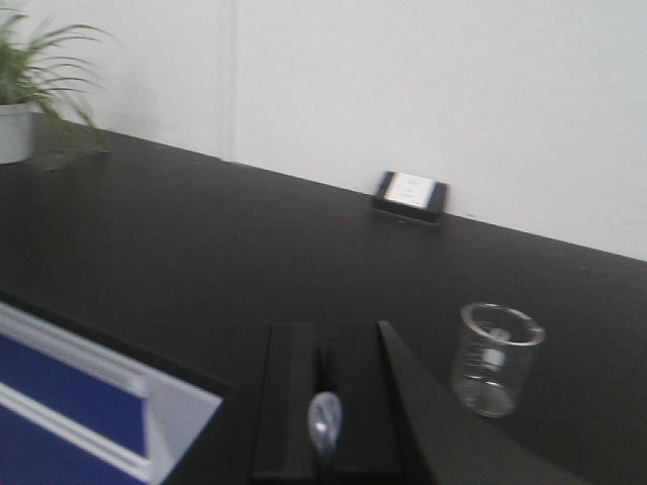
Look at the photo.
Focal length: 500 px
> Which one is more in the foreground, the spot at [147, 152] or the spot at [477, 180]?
spot at [477, 180]
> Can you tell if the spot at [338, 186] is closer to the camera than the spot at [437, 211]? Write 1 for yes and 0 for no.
0
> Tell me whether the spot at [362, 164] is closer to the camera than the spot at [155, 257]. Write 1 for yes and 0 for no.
0
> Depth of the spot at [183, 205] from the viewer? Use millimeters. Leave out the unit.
976
